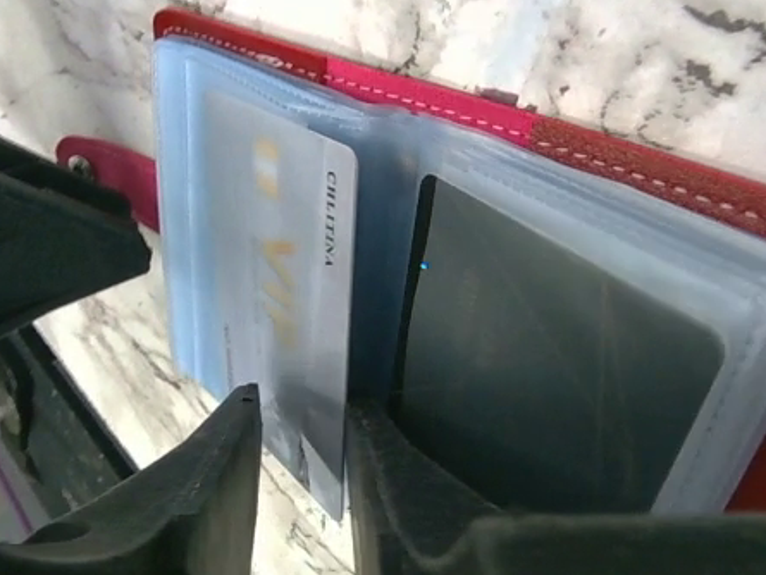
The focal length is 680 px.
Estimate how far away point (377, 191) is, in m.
0.118
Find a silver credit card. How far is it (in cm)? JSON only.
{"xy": [293, 278], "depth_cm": 13.6}
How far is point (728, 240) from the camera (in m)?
0.082
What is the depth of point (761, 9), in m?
0.078
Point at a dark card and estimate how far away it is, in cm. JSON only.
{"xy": [558, 364], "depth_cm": 9.9}
